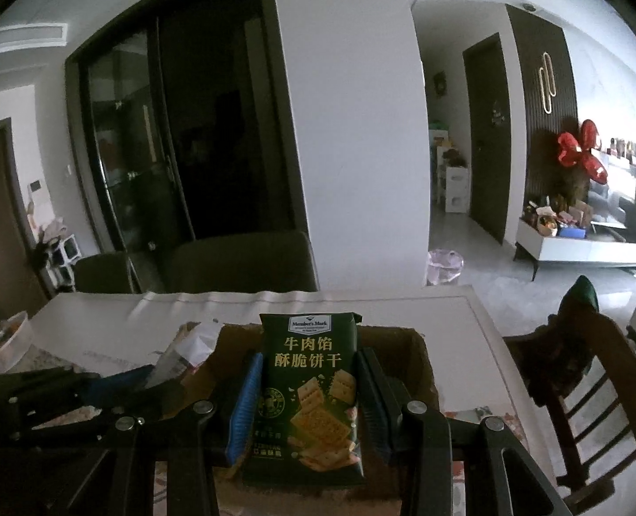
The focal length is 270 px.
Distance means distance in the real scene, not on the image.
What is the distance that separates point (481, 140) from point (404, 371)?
3.14 metres

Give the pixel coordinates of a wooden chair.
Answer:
(588, 375)

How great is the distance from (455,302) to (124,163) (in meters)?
1.87

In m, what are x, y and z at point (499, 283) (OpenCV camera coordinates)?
(1.357, 0.160, 1.702)

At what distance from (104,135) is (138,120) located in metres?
0.33

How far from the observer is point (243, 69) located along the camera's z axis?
1.15 metres

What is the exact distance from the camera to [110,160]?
1341 millimetres

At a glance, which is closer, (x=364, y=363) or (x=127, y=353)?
(x=364, y=363)

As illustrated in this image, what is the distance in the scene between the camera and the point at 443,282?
1.52 meters

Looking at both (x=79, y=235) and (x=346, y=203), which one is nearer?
(x=346, y=203)

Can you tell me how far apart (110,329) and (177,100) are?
50.77 inches

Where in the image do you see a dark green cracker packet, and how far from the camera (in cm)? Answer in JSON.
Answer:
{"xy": [310, 393], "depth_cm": 10.2}

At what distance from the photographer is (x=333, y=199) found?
1242mm

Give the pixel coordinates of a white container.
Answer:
(12,343)

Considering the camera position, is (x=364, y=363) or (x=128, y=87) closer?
(x=364, y=363)

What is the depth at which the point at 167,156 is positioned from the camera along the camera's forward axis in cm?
131.0

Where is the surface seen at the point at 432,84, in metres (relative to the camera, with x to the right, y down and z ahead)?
(1.691, -2.601, 3.162)

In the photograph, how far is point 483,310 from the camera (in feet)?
1.43

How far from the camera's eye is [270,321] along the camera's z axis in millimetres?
127

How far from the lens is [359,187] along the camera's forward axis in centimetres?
120.6
